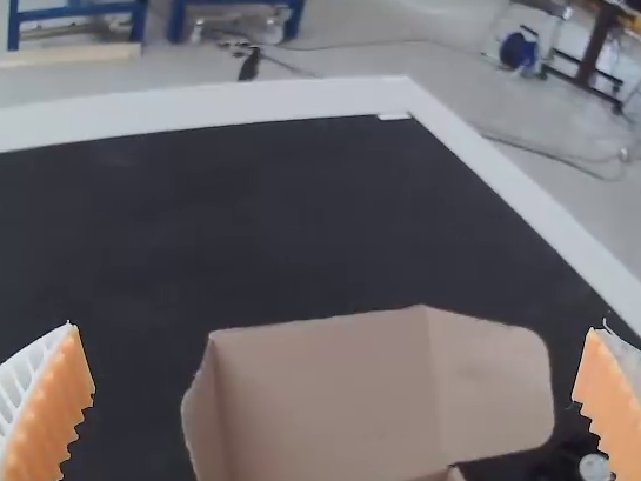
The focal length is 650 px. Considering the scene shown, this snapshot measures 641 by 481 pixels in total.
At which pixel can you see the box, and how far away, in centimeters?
[332,345], 43.3 centimeters

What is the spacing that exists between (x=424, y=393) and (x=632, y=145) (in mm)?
3711

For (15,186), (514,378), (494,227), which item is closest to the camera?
(514,378)

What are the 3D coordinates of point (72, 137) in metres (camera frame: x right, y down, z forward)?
(-0.373, -0.154, 0.897)

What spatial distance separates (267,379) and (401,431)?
0.346ft

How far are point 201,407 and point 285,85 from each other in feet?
2.978

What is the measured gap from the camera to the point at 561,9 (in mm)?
4432

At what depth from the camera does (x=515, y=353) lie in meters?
0.433

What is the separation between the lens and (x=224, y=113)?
40.93 inches

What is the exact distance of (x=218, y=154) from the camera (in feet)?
3.045

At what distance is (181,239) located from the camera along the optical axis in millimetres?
754

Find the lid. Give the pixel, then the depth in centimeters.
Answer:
[371, 400], 43.6 centimeters

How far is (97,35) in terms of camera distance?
3348 millimetres

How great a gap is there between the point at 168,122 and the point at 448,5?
4901 mm

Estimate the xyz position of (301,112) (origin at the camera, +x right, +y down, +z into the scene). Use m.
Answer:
(-0.033, -0.219, 1.095)

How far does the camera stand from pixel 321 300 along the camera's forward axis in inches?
28.20

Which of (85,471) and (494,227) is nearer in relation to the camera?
(85,471)

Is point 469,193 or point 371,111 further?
point 371,111

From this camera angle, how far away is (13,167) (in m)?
0.805
